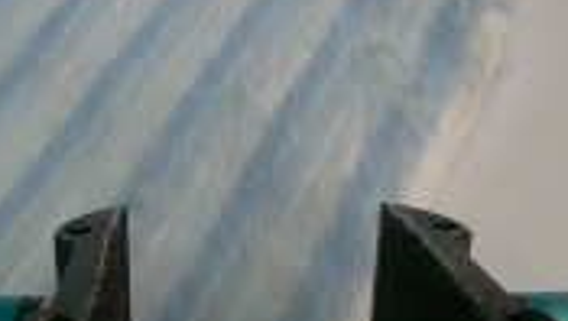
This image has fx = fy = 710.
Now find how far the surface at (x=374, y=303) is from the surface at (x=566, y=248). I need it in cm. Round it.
4
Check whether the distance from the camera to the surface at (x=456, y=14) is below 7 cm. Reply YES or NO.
NO
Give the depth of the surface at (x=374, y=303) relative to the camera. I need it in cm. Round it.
12
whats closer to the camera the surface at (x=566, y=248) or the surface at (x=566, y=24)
surface at (x=566, y=248)
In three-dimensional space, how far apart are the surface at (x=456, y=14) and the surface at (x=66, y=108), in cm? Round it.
9
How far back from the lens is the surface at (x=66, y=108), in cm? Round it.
14
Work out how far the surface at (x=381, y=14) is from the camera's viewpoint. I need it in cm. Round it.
17
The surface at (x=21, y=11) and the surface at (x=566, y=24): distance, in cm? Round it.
12
